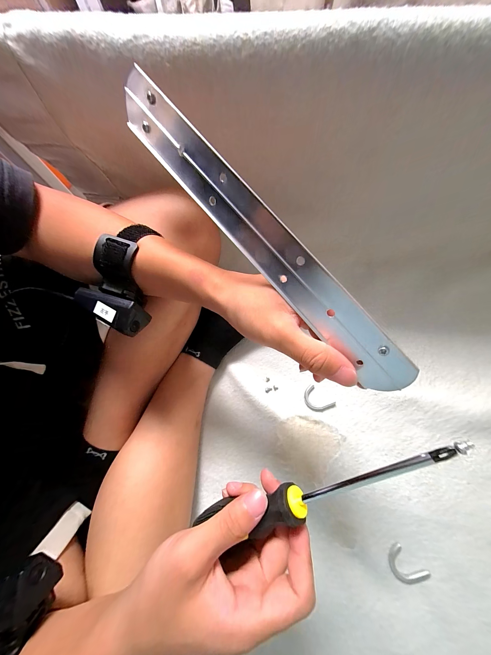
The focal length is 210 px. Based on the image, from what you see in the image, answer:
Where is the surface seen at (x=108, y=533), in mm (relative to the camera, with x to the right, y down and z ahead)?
(-143, 215, 225)

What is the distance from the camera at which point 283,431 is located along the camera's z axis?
12.58 inches

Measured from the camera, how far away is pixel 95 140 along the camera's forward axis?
25.8cm

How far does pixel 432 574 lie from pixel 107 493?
41.4cm

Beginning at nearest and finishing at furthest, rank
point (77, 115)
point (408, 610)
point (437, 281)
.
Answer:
1. point (77, 115)
2. point (408, 610)
3. point (437, 281)

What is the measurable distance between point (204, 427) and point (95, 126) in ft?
1.348

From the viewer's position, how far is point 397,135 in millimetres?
232

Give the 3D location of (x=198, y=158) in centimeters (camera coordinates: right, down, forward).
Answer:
(-3.1, -11.4, 14.4)

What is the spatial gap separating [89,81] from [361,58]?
253 mm

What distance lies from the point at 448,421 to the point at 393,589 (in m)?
0.226

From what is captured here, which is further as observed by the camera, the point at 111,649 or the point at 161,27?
the point at 161,27

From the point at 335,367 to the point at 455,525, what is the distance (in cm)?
35.4

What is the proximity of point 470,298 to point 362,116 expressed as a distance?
13.37 inches

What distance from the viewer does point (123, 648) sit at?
12.6 cm

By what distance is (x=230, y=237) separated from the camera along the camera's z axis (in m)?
0.155

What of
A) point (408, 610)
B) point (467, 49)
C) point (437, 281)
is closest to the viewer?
point (467, 49)

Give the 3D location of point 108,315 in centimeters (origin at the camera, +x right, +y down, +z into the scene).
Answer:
(-13.1, -1.2, 20.4)

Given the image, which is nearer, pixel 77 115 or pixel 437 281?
pixel 77 115

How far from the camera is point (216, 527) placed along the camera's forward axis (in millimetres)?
140

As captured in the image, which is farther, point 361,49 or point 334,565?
point 334,565

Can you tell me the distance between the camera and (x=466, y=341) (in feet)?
1.135

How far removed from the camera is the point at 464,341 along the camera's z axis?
0.347 metres

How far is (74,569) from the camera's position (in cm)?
22.0
